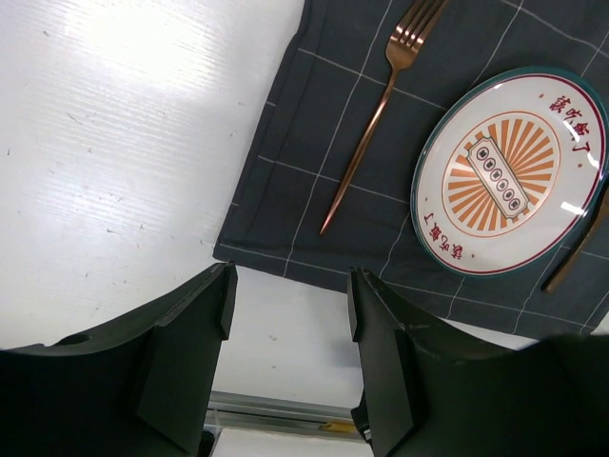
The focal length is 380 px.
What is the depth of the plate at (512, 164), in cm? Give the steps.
Physical size ≈ 19.9 cm
Opposite edges: (429, 251), (591, 89)
Apparent size = √((591 - 429)² + (251 - 89)²) = 229 px
Depth = focal length × physical size / apparent size = 380 × 19.9 / 229 = 33.0 cm
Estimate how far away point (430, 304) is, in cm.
40.7
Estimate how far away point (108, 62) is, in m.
0.267
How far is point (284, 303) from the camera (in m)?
0.379
